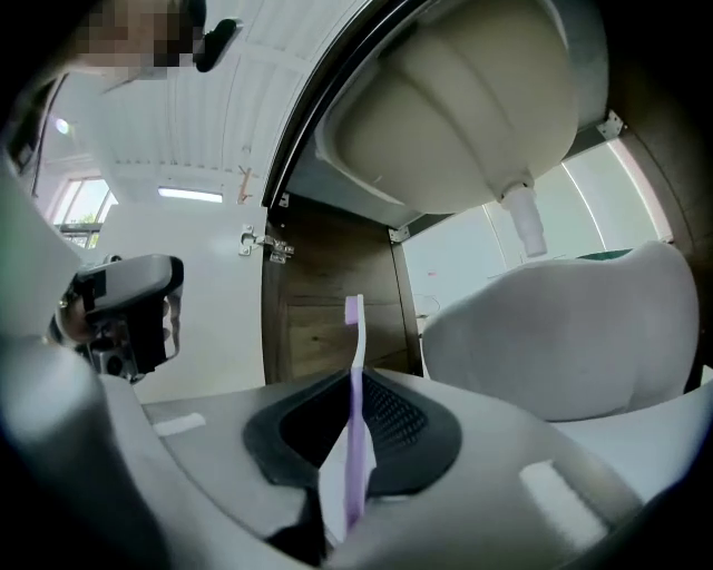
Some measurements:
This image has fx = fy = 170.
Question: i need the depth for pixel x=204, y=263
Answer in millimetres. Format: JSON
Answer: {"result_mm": 214}

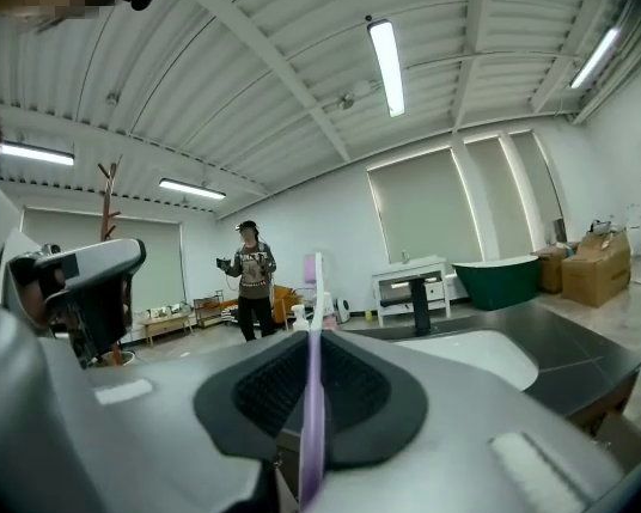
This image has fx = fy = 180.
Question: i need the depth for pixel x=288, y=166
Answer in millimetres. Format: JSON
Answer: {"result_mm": 3076}

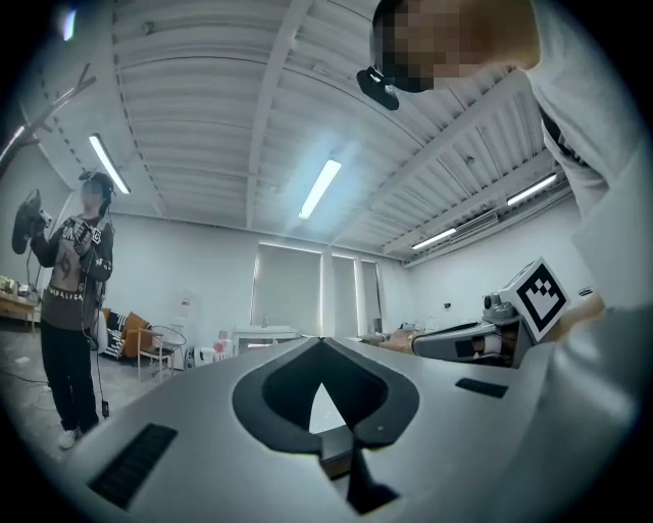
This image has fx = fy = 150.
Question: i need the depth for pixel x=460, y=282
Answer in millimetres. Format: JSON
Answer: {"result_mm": 3420}

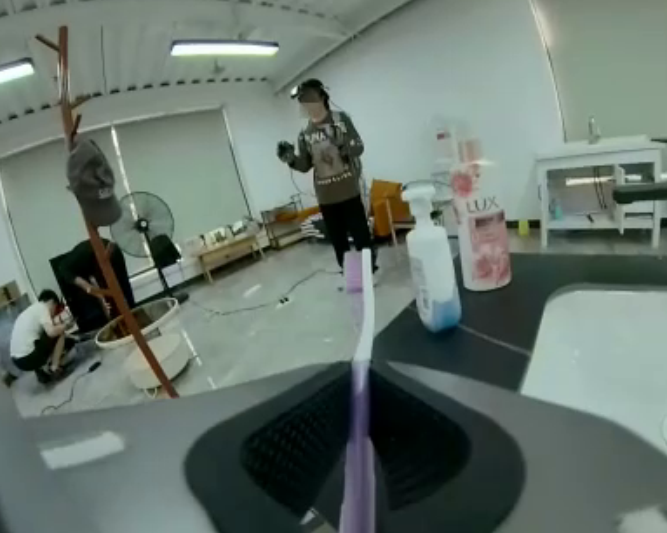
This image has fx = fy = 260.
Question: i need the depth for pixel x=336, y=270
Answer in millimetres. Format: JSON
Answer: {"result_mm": 2823}

